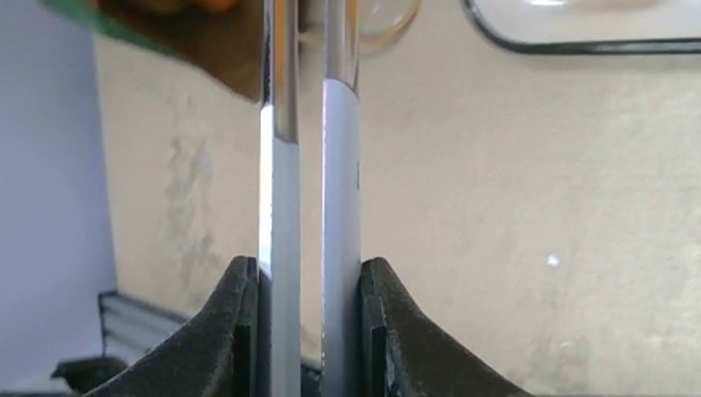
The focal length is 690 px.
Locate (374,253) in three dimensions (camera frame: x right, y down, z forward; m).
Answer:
(0.015, 0.035, 0.447)

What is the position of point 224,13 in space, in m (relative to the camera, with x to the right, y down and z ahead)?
(-0.094, -0.139, 0.511)

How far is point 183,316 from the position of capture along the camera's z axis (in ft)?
2.201

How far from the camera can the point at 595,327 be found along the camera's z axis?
1.093 feet

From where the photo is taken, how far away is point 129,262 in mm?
762

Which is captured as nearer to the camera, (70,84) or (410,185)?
(410,185)

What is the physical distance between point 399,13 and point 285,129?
28.8 cm

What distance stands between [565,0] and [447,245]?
0.485 feet

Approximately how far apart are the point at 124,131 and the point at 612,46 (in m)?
0.554

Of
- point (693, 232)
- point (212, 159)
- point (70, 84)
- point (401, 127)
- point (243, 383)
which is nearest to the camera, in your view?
point (243, 383)

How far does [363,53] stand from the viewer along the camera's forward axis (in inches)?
17.06

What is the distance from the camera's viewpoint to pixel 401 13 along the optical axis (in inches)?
15.90

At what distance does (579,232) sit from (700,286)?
0.059 metres

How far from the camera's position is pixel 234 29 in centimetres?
51.2

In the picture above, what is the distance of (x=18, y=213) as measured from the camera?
0.761 metres

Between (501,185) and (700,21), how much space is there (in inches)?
4.83

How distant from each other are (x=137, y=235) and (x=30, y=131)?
18.2 cm

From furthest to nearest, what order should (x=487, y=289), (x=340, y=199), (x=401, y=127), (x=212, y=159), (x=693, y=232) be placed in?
(x=212, y=159) > (x=401, y=127) > (x=487, y=289) > (x=693, y=232) > (x=340, y=199)

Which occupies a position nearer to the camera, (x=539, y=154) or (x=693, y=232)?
(x=693, y=232)

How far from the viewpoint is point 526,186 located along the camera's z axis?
0.354 meters

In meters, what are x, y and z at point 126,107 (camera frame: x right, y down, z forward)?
(-0.238, -0.097, 0.718)

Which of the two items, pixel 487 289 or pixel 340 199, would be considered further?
pixel 487 289

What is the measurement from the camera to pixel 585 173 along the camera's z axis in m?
0.328
